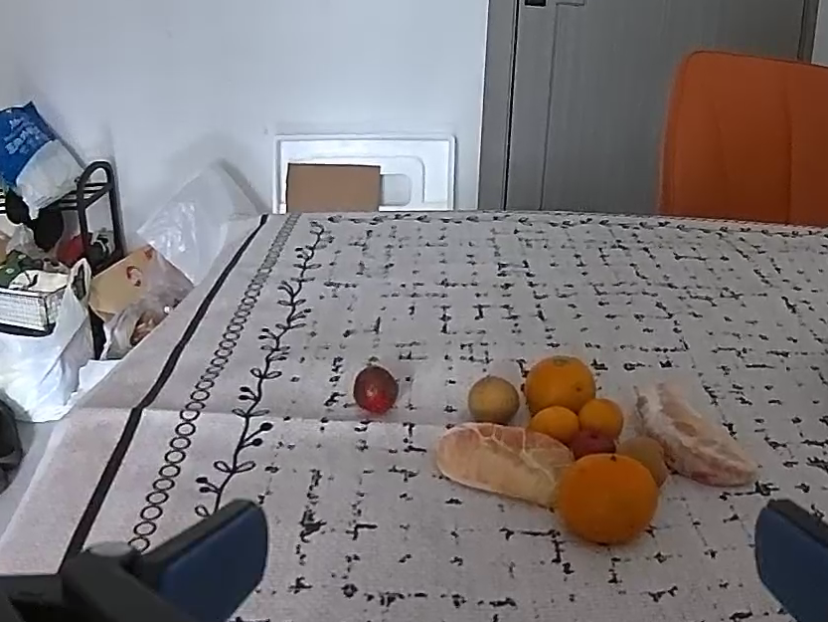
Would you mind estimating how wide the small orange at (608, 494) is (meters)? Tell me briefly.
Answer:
The span of the small orange at (608, 494) from edge to edge is 0.043m.
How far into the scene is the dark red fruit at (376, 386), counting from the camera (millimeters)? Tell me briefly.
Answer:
The camera sees the dark red fruit at (376, 386) at a depth of 384mm.
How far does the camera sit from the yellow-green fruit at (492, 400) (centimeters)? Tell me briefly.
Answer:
Measured from the camera, the yellow-green fruit at (492, 400) is 38.6cm away.
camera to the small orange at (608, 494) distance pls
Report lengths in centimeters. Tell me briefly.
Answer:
The estimated depth of the small orange at (608, 494) from the camera is 30.8cm.
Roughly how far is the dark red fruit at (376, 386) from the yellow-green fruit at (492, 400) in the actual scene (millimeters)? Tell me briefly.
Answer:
The dark red fruit at (376, 386) and the yellow-green fruit at (492, 400) are 62mm apart.
